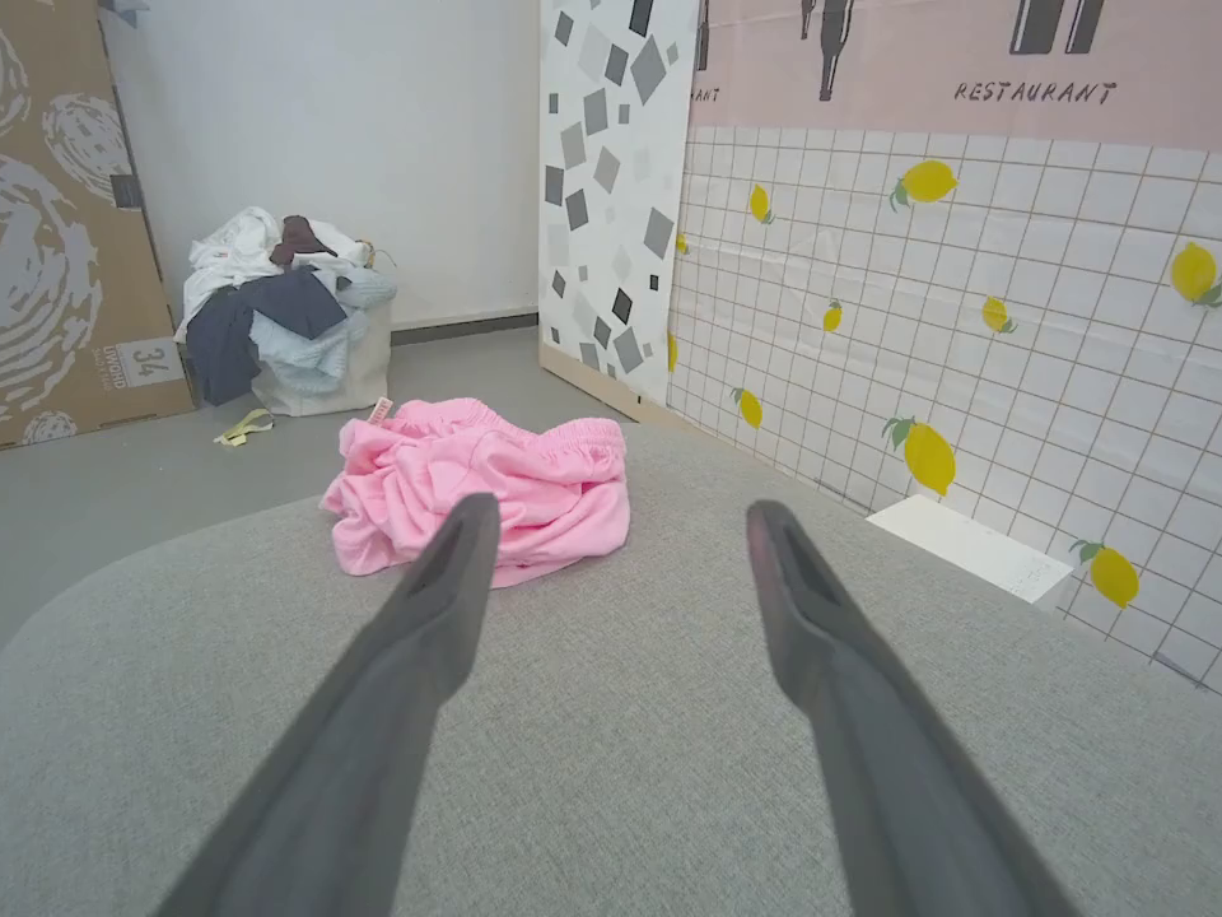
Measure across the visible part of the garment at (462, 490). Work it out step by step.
Real size ≈ 18.1 cm
Opposite edges: (333, 480), (627, 504)
Size in pixels = √((627 - 333)² + (504 - 480)²) = 295 px
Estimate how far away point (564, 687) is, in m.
0.288
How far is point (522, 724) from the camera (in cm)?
27.0
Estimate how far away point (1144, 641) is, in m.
0.712
